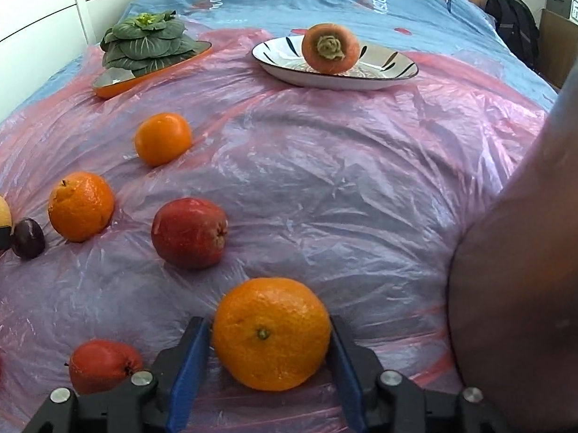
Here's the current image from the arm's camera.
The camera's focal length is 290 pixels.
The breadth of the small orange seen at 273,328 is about 0.042m.
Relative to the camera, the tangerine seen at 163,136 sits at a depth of 0.176m.
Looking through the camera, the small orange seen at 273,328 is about 0.093m away.
